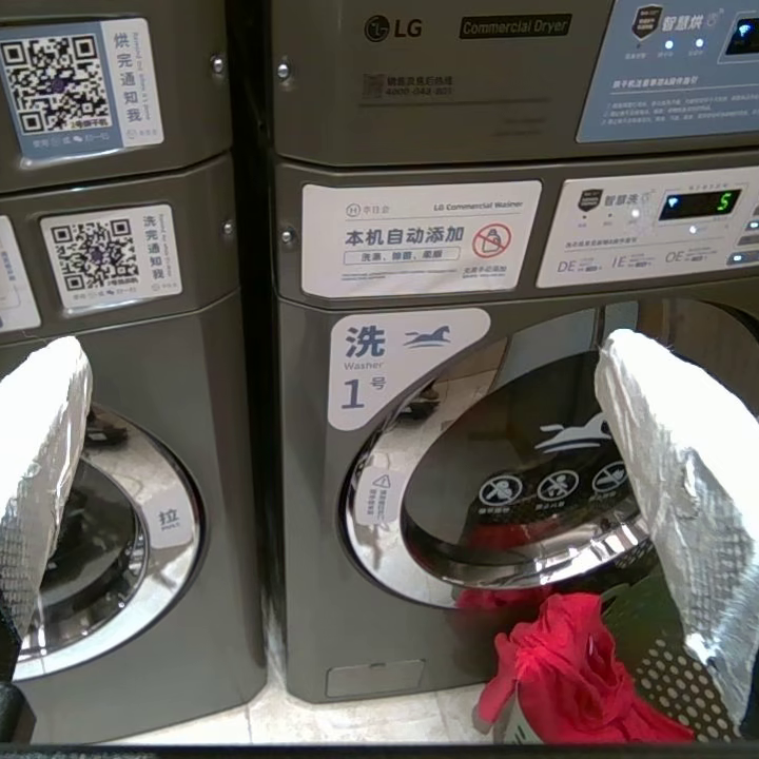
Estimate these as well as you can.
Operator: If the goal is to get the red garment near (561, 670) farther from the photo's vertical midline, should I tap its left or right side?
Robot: left
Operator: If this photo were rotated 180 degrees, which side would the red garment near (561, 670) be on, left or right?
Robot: left
